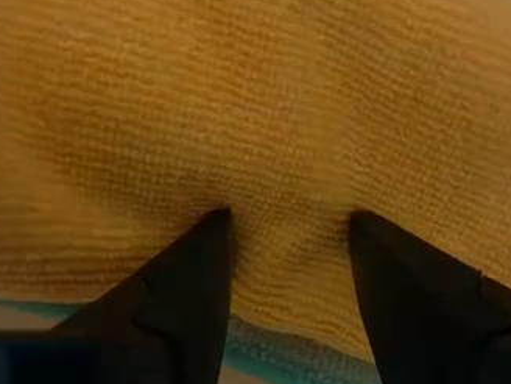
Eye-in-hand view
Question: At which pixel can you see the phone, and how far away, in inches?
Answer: No phone in view, so I can't say.

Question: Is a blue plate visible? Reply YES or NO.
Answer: NO

